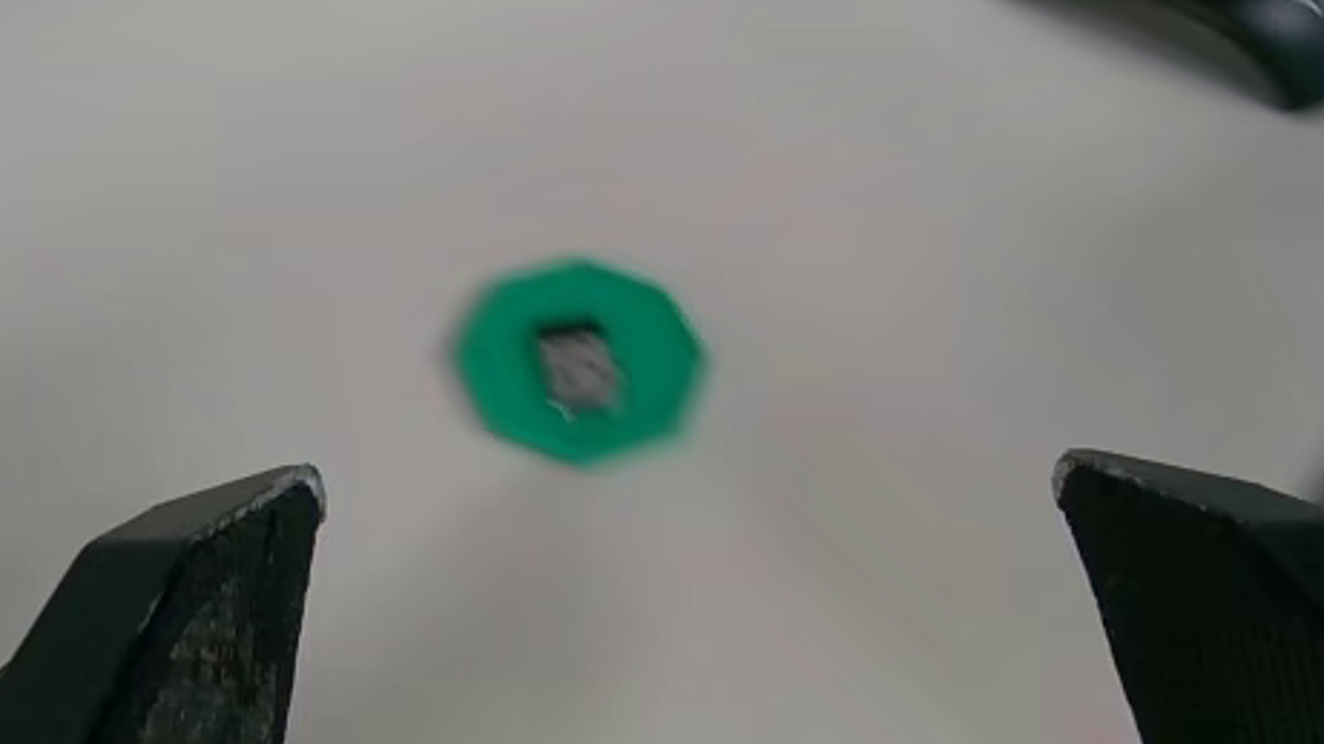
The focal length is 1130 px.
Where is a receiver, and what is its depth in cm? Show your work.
Position in the image: (575, 366)
Edges: (472, 399), (688, 320)
Size in the image = √((688 - 472)² + (399 - 320)²) = 230 px
Physical size ≈ 4.8 cm
Depth = focal length · physical size / size in the image = 1130 · 4.8 / 230 = 23.6 cm
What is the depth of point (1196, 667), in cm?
8.1
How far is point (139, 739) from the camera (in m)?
0.06
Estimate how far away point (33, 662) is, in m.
0.06
